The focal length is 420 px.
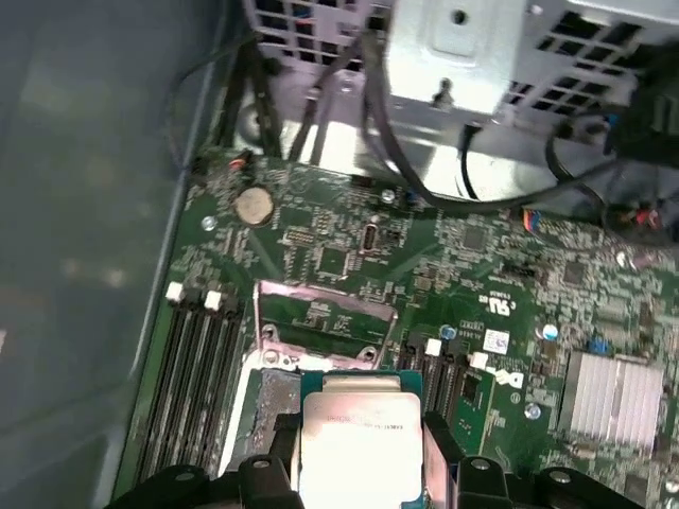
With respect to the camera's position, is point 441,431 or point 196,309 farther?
point 196,309

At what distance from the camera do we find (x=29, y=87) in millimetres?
118

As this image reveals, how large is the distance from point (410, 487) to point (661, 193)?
0.218 meters

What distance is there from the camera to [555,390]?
0.227 m

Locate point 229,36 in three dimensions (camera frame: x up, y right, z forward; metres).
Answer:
(0.129, -0.063, 0.243)

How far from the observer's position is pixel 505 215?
236mm

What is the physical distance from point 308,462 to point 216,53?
202mm

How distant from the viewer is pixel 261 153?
25.4 centimetres

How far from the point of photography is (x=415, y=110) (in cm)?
16.6

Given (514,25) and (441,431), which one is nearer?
(441,431)

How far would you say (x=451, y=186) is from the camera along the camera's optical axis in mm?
250

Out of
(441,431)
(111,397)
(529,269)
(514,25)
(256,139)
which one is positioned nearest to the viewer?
(441,431)

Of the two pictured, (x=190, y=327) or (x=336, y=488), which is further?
(x=190, y=327)

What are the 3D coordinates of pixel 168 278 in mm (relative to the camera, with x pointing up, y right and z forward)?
(-11, -94, 233)

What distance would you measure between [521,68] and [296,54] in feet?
0.405

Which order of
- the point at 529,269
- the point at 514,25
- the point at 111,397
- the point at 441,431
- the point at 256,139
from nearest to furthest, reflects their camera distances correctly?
1. the point at 441,431
2. the point at 514,25
3. the point at 111,397
4. the point at 529,269
5. the point at 256,139

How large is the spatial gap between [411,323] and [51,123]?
0.181m

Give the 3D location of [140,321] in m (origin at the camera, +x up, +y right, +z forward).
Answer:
(-0.033, -0.103, 0.219)

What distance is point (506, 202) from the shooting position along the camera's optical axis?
228 millimetres

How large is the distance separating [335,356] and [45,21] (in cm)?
17.6

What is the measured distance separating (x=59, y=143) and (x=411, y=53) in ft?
0.414

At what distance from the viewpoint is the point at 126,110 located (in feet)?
0.550

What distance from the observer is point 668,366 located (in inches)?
8.96
